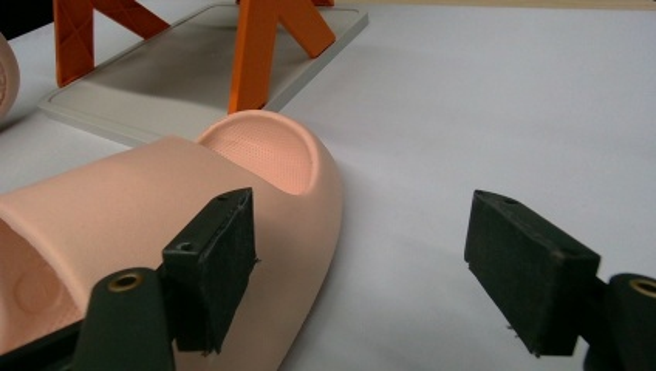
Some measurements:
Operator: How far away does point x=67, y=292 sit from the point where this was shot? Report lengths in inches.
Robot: 5.2
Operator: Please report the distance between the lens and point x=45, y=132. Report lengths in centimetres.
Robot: 29.8
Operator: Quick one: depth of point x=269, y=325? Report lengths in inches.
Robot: 4.0
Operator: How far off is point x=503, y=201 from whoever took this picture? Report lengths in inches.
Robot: 3.5
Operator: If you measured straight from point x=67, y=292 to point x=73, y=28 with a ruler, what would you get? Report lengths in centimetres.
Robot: 31.1
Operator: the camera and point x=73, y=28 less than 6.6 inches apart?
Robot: nope
